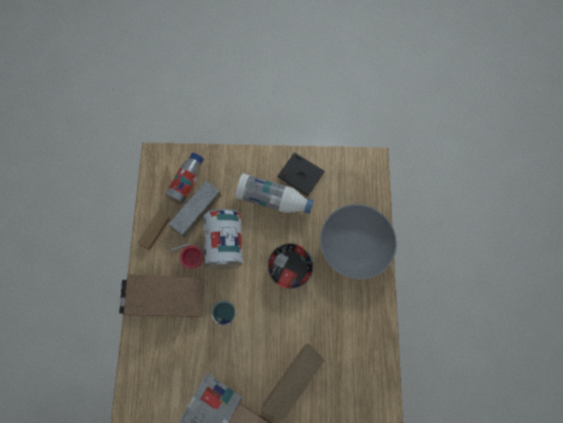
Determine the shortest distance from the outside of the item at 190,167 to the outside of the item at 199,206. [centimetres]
0.9

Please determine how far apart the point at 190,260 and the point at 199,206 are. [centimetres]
11.3

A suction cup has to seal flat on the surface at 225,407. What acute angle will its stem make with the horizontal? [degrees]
70

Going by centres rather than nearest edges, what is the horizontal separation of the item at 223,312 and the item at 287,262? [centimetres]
15.9

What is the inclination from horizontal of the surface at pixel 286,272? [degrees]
0

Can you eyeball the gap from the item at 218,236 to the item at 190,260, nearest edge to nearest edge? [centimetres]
0.9

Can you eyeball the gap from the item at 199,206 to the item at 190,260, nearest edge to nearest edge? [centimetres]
2.3

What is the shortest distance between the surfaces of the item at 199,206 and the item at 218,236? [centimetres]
1.1

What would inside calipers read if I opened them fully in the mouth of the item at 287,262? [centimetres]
8.6

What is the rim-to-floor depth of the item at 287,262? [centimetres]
2.7

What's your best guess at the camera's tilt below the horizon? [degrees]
73

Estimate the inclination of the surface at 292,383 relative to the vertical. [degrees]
25

